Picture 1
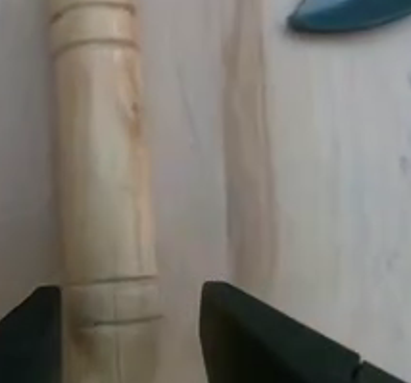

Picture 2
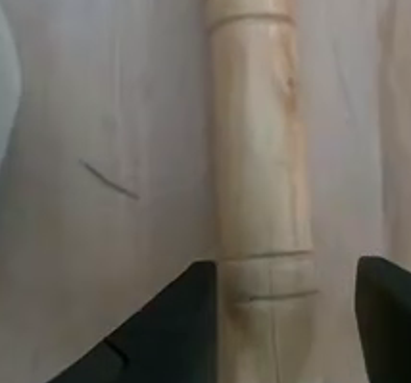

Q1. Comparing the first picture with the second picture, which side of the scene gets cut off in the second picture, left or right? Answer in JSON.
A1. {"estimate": "right"}

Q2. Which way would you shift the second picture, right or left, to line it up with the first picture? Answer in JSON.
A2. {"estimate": "left"}

